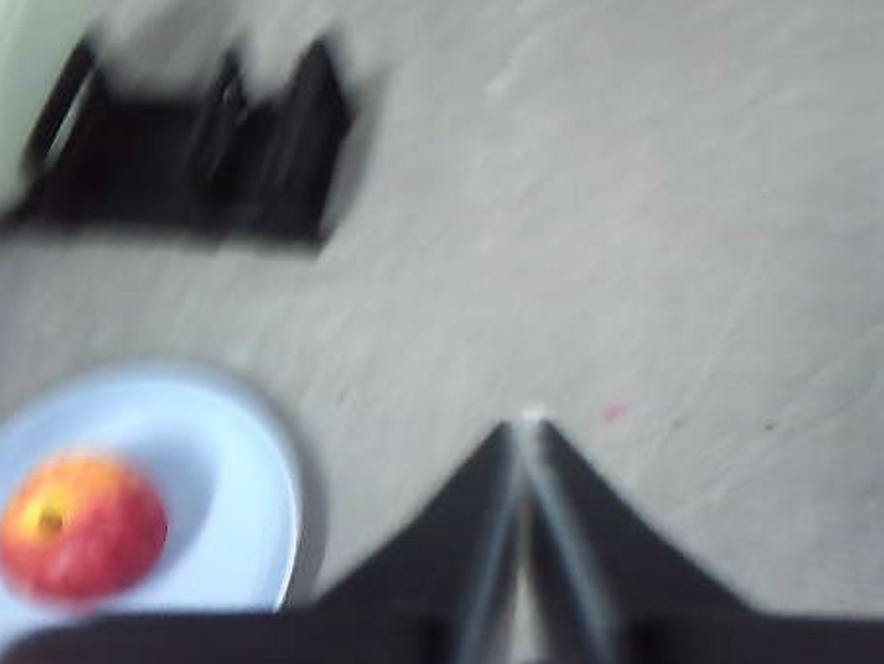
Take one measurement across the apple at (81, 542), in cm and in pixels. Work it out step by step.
Real size: about 7.1 cm
Endpoints: (81, 452), (81, 604)
Apparent size = 604 - 452 = 152 px
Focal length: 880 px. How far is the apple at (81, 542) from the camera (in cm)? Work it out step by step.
Distance = focal length * real size / apparent size = 880 * 7.1 / 152 = 41.1 cm
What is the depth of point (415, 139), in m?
0.621
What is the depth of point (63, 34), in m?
0.556
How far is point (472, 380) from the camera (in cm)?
52.2
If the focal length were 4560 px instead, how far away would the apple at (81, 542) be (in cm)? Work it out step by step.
Distance = focal length * real size / apparent size = 4560 * 7.1 / 152 = 213.0 cm
